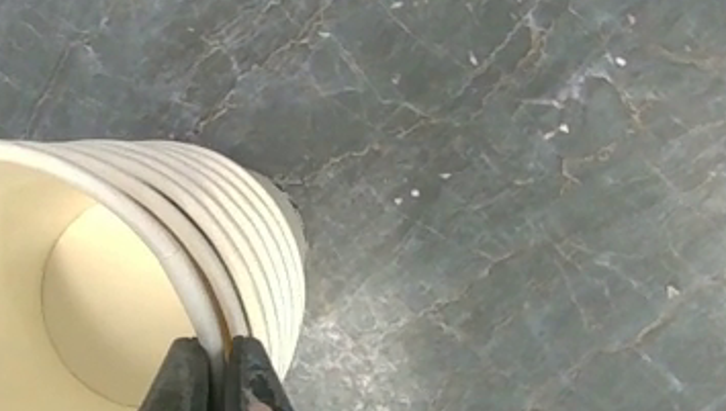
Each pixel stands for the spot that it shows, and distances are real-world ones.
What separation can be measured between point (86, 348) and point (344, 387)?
17.6 cm

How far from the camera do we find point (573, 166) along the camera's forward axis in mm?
355

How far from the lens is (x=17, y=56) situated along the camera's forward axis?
366mm

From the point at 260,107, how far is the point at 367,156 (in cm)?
4.8

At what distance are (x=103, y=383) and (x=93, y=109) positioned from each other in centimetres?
18.5

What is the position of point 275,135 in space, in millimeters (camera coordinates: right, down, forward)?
(-37, -28, 362)

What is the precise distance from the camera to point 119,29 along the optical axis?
0.36 meters

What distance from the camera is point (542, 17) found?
351 mm

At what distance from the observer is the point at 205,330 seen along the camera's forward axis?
133 millimetres

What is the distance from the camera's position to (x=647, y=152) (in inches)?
13.90

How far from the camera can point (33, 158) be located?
13.9 centimetres

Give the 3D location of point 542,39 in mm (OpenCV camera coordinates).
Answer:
(66, -62, 352)

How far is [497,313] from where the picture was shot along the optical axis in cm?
36.2

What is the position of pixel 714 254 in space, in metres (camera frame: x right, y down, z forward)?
(0.130, 0.019, 0.355)

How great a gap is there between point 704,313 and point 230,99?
20.2cm

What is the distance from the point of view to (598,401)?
362mm

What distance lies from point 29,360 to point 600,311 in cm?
23.3
